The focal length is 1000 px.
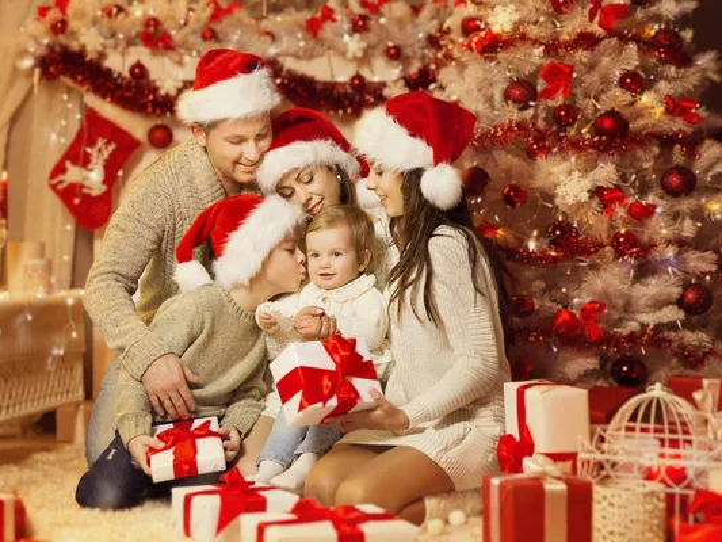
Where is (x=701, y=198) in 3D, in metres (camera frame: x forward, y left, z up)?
(4.12, -1.40, 0.30)

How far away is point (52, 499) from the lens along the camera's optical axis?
10.7ft

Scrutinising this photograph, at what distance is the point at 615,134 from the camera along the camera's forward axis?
153 inches

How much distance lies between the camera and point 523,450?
8.78ft

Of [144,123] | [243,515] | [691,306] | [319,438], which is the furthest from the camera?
[144,123]

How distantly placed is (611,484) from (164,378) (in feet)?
4.47

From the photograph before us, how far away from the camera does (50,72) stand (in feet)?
15.9

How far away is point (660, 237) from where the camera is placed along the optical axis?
3.94m

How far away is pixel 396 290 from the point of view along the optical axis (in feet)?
9.71

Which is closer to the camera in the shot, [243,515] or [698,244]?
[243,515]

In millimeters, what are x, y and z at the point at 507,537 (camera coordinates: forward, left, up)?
(2390, -350, -636)

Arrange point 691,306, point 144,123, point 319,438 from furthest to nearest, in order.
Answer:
1. point 144,123
2. point 691,306
3. point 319,438

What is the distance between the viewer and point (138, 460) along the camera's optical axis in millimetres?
2958

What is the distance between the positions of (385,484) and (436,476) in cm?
18

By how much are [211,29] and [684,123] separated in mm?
2242

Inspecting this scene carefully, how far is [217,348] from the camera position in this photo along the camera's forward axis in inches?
124

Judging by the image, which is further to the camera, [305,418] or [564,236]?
[564,236]

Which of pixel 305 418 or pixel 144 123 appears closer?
pixel 305 418

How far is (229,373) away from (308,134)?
82 cm

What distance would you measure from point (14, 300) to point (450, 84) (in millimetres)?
1973

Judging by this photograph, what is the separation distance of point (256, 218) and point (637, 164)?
1755mm

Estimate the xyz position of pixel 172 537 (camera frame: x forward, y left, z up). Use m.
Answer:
(2.70, 0.51, -0.72)

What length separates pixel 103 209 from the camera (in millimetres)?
4948
